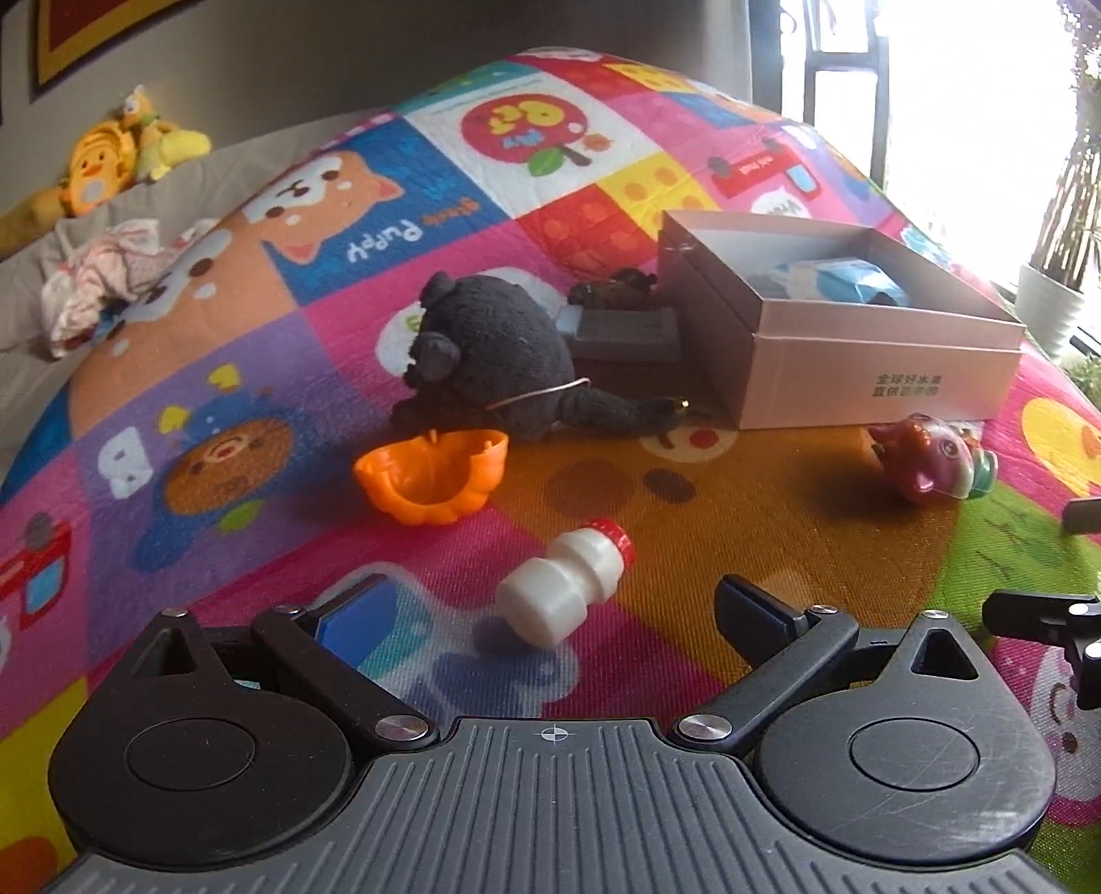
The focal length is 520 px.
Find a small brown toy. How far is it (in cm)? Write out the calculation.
Location: (613, 289)
Edge pixels: (570, 289), (651, 289)
Apparent span = 651 - 570 = 81 px
Actual span ≈ 5.7 cm
Depth = focal length × actual span / apparent span = 520 × 5.7 / 81 = 36.6 cm
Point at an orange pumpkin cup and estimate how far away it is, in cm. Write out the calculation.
Location: (431, 475)
Edge pixels: (356, 479), (502, 477)
Apparent span = √((502 - 356)² + (479 - 477)²) = 146 px
Actual span ≈ 5.6 cm
Depth = focal length × actual span / apparent span = 520 × 5.6 / 146 = 19.9 cm
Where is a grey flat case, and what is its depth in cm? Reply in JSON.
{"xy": [627, 331], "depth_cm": 30.7}
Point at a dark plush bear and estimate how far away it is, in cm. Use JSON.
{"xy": [493, 355], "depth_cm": 20.2}
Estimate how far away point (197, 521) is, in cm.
20.8
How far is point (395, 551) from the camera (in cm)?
19.5
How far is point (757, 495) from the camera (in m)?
0.209
